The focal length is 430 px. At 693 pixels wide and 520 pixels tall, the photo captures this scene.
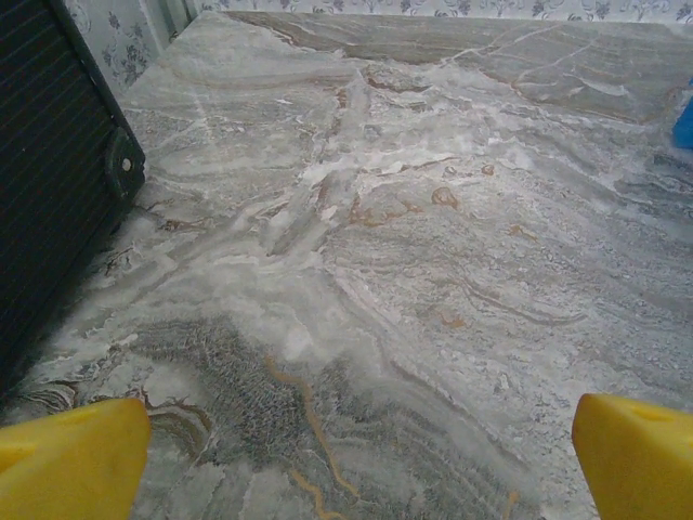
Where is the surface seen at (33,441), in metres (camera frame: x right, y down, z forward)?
(-0.054, 0.031, 0.071)

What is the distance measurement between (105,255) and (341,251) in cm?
11.9

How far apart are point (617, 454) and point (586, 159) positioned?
20.3 centimetres

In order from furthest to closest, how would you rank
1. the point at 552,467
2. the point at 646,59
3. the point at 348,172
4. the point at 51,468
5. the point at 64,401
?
the point at 646,59 > the point at 348,172 > the point at 64,401 > the point at 552,467 > the point at 51,468

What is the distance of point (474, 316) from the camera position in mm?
180

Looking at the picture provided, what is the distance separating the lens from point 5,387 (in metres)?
0.161

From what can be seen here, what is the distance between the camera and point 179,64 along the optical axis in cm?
33.2

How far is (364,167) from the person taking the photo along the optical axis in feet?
0.798

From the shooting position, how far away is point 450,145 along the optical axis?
251 mm

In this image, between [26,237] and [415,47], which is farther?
[415,47]

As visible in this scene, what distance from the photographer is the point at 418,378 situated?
0.164m

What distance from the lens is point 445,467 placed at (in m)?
0.144

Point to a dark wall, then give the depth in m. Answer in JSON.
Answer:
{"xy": [43, 184], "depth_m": 0.163}

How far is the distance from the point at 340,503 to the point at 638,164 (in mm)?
230

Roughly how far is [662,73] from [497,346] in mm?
253

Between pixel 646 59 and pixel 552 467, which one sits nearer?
pixel 552 467

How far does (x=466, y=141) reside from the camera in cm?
25.3

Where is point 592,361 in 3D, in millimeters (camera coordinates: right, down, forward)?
(94, 39, 165)
